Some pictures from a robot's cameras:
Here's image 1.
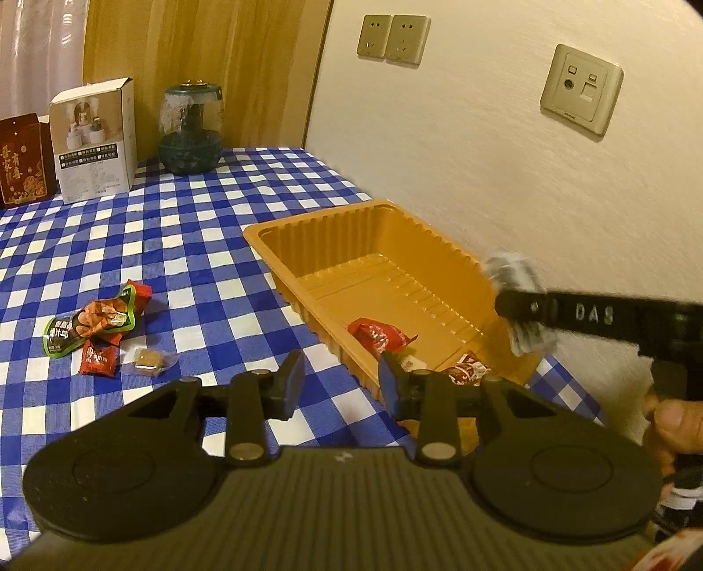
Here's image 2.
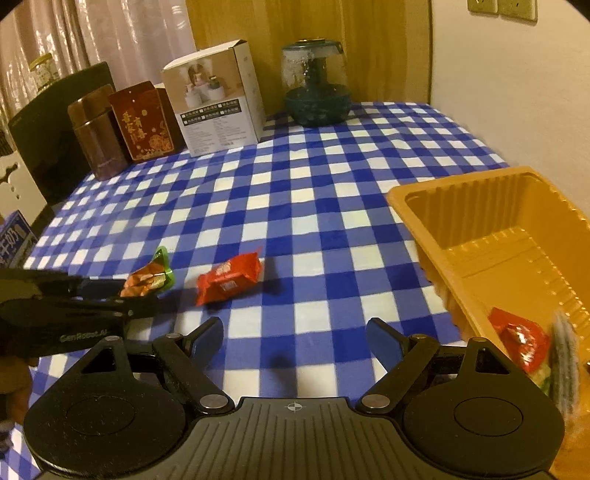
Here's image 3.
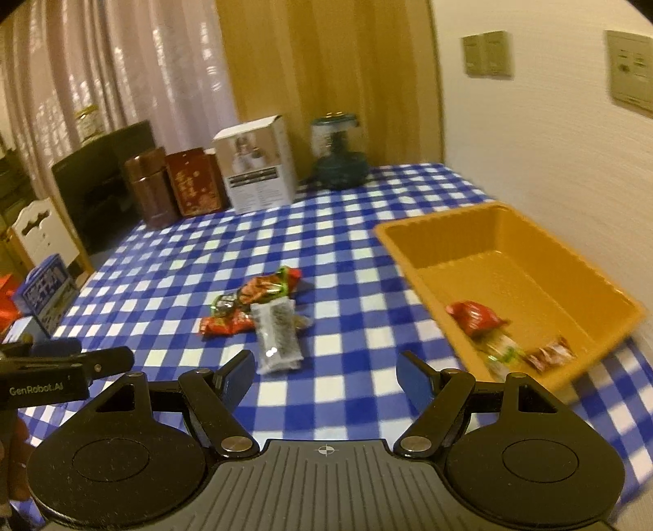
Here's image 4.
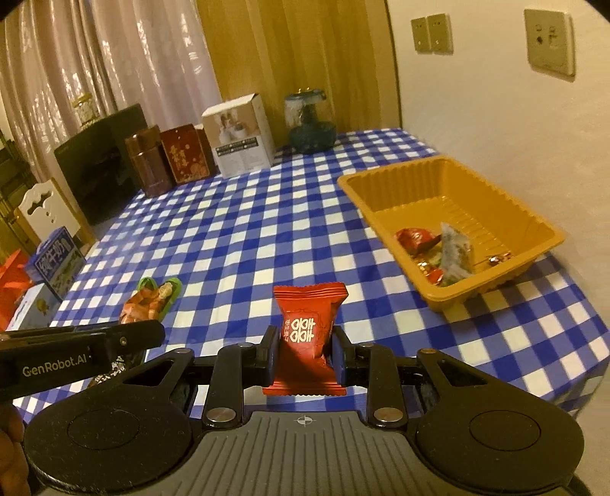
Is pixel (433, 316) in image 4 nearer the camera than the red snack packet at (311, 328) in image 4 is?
No

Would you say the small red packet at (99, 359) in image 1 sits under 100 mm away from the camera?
No

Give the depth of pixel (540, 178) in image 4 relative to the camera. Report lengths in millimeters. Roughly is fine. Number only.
288

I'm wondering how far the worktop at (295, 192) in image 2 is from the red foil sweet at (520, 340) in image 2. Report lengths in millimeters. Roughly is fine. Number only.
284

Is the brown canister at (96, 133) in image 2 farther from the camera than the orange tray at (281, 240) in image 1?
Yes

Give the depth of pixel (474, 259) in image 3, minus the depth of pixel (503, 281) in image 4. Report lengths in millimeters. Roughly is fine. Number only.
115

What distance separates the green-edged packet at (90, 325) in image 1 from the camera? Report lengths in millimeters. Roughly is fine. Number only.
217

